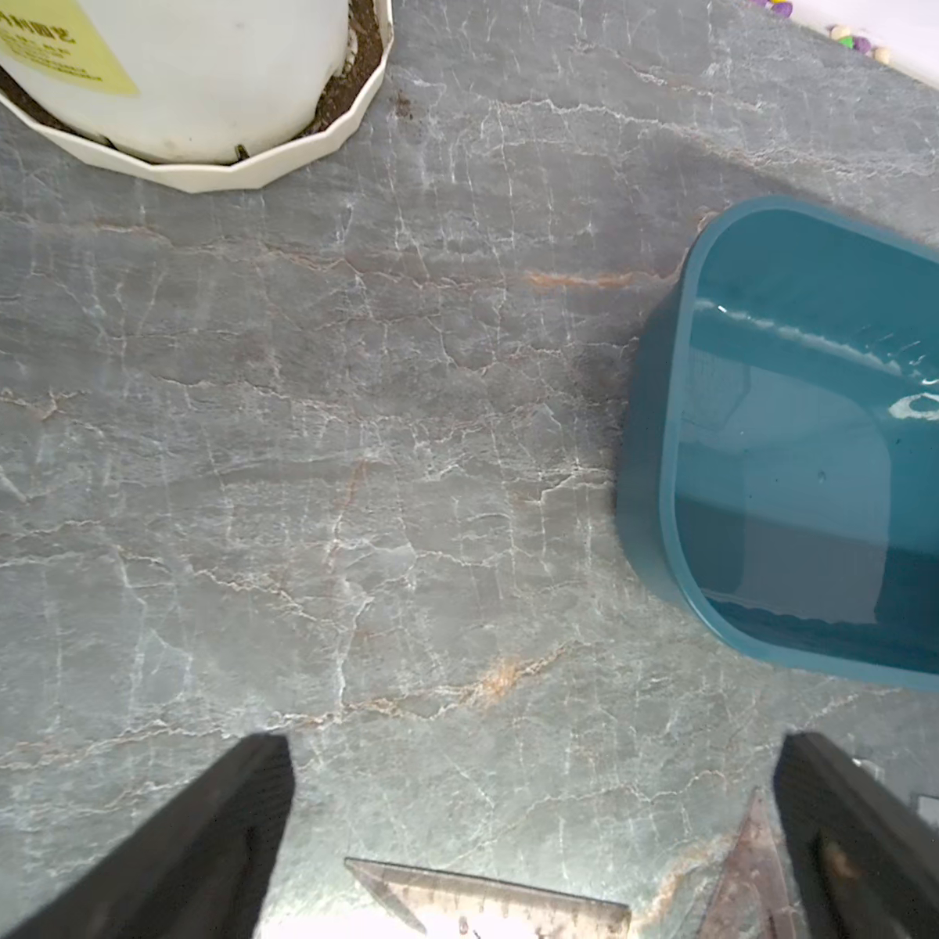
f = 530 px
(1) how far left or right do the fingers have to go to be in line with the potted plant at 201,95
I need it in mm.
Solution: 109 mm left.
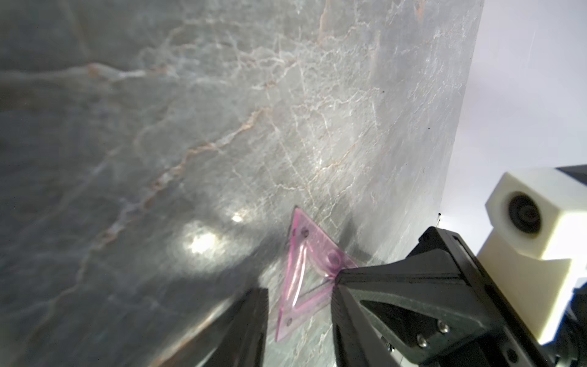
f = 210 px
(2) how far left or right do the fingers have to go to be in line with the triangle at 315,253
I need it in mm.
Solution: 12 mm right.
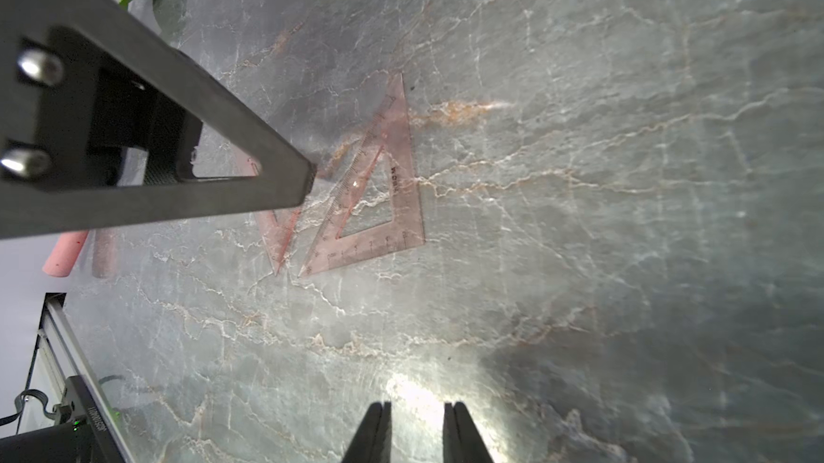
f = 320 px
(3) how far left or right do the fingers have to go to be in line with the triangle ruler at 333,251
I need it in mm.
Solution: 44 mm left.
